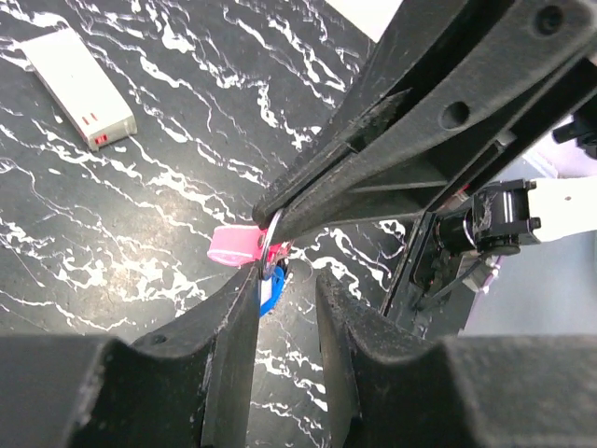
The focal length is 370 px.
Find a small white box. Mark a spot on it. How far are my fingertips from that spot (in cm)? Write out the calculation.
Where the fingertips would meet: pixel (287, 273), depth ≈ 14.9 cm
Small white box: pixel (65, 65), depth ≈ 37.0 cm
Ahead = object depth - fingertip depth = 37.0 - 14.9 = 22.1 cm
Right of the fingertips ≈ -22.9 cm
Down from the fingertips ≈ -18.3 cm
Distance = √(ahead² + right² + down²) = √(22.1² + (-22.9)² + (-18.3)²) = 36.7 cm
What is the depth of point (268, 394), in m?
0.41
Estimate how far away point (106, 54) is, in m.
0.42
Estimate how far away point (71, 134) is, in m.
0.39
